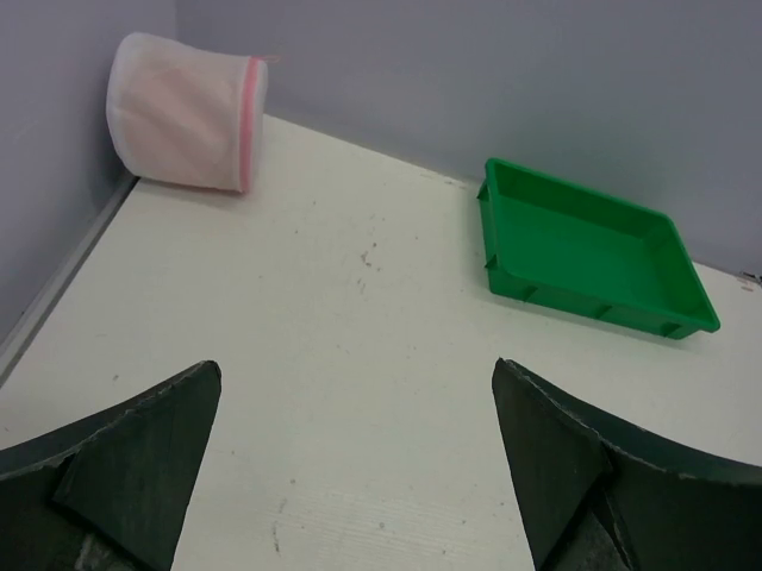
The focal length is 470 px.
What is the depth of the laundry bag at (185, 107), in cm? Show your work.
Real span ~ 15.3 cm
Edges: (170, 181), (198, 50)
Span in pixels = sqrt((198 - 170)**2 + (181 - 50)**2) = 134 px
Distance = focal length * real span / span in pixels = 470 * 15.3 / 134 = 53.7 cm
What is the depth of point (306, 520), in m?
0.415
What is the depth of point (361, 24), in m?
0.643
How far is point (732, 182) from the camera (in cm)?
78.0
